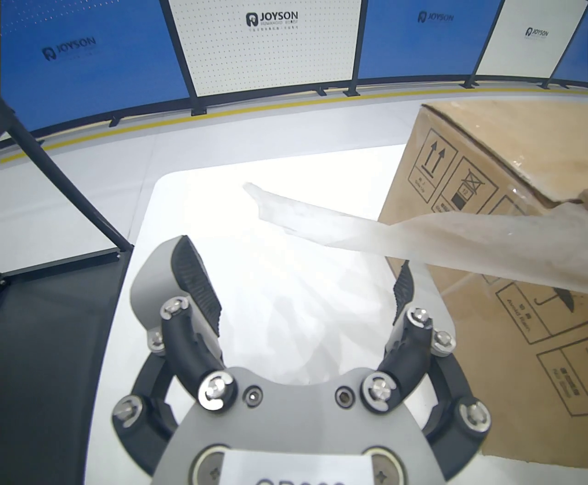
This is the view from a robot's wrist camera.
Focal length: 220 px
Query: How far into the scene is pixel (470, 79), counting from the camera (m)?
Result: 2.342 metres
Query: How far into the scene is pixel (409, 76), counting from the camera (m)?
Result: 2.225 metres
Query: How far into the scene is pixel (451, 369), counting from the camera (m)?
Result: 0.074 metres
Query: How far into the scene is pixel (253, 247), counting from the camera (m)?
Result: 0.287 metres
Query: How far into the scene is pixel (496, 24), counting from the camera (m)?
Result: 1.888 metres
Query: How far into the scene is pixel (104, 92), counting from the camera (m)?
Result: 1.645 metres
